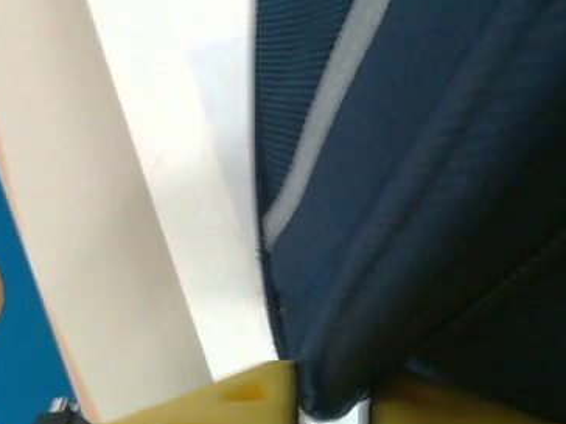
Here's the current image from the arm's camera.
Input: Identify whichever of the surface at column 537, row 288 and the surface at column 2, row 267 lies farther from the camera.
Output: The more distant is the surface at column 2, row 267.
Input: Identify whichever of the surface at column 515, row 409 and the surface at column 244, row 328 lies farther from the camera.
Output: The more distant is the surface at column 244, row 328.
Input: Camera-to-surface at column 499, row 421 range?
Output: 2.8 inches from the camera.
